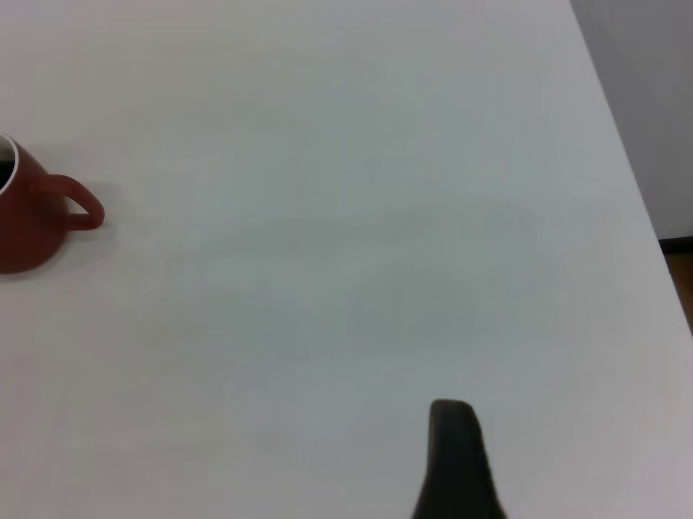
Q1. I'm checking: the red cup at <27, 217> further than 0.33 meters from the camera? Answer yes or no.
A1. yes

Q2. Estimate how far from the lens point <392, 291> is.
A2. Looks like 53.0 centimeters.

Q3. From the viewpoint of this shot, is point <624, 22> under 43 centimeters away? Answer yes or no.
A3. no

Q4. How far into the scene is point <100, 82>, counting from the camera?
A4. Around 63.7 centimeters.

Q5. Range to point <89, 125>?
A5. 61.2 centimeters from the camera.

